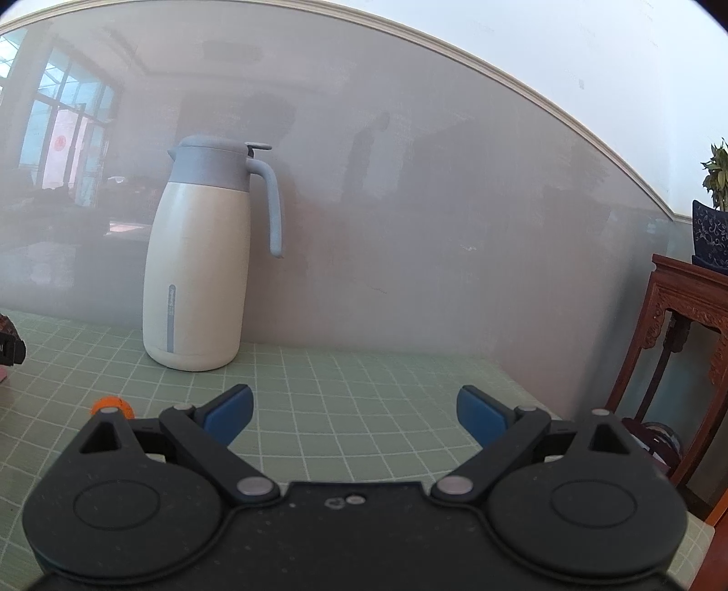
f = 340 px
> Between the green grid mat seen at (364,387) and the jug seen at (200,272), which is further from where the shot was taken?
The green grid mat.
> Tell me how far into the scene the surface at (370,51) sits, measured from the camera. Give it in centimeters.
41.0 centimeters.
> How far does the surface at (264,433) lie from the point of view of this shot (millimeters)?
286 millimeters.
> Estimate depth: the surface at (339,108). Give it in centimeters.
42.8 centimeters.
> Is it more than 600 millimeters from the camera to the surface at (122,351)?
No.
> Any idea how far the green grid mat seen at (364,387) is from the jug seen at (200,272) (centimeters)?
23.5 centimeters.
